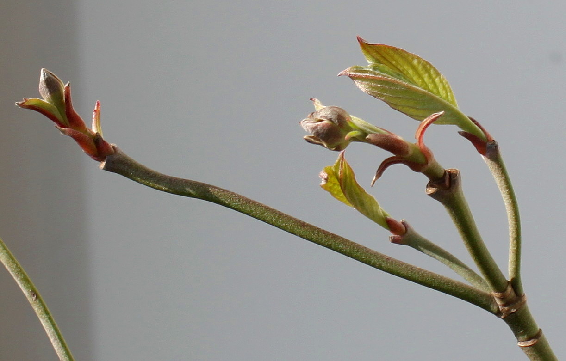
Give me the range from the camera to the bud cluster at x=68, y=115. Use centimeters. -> About 12.7 cm.
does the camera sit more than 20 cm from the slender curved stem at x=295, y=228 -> No.
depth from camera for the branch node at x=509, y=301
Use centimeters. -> About 12.9 cm.
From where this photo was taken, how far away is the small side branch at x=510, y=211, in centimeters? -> About 13.0 cm.
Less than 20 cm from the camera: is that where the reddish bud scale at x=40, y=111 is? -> Yes.
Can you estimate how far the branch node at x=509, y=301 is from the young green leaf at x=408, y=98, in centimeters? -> About 3.3 cm.
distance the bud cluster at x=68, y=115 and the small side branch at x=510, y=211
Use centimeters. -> About 6.6 cm.
